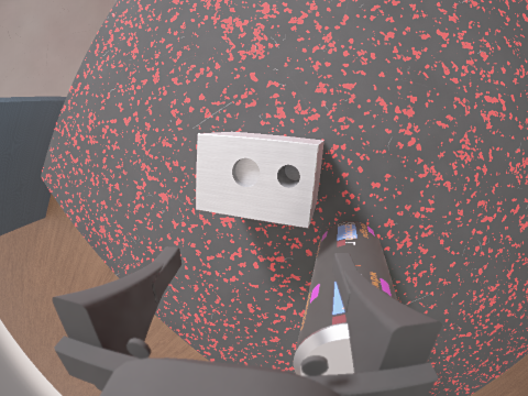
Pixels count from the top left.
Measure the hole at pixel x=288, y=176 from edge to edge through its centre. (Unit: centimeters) 1.4cm
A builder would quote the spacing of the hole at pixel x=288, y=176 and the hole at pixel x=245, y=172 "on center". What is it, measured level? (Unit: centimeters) 2.6cm
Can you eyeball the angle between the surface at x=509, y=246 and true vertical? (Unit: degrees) 90 degrees
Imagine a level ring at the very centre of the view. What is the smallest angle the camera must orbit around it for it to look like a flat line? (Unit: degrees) 69 degrees
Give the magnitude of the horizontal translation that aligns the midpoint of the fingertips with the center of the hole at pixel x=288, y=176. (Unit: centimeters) 2.6cm
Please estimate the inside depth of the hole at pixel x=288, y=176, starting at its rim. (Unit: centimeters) 2.5cm
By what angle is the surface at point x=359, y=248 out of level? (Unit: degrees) 90 degrees
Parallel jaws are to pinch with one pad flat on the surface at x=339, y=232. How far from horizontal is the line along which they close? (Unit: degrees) 0 degrees
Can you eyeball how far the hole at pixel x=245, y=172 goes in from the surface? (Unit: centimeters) 0.6cm
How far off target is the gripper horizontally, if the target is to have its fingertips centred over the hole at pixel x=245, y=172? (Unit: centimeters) 3.5cm
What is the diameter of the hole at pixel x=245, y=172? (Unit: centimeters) 1.8cm
